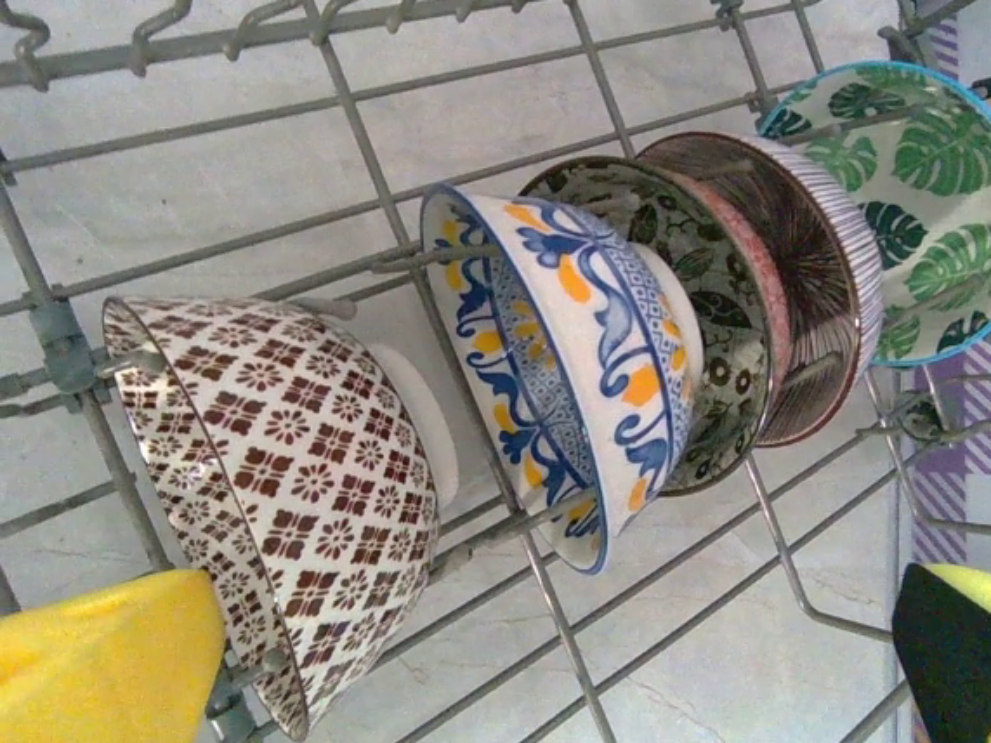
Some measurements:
Input: Would you be wrong to say the green-leaf bowl near x=920, y=205 is in neither the centre nor the right of the picture?
Output: Yes.
Input: Sliding the green-leaf bowl near x=920, y=205 straight sideways out of the frame, which way is the longer trip, left or right?
Output: Left.
